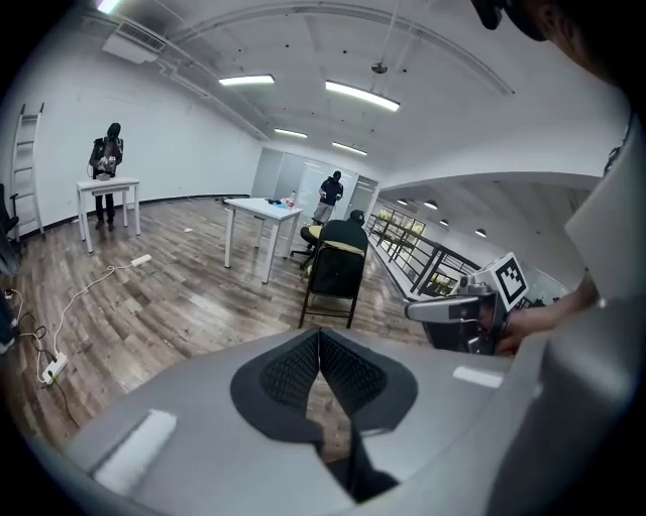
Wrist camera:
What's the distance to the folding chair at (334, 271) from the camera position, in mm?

Approx. 1250 mm

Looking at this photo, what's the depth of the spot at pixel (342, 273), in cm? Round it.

Approx. 127 cm

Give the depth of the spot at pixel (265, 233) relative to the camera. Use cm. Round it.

Approx. 300 cm

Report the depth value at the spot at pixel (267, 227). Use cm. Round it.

Approx. 339 cm

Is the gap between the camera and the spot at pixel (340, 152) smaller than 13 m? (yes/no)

Yes

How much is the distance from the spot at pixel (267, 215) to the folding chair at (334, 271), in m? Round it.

Approx. 0.76 m

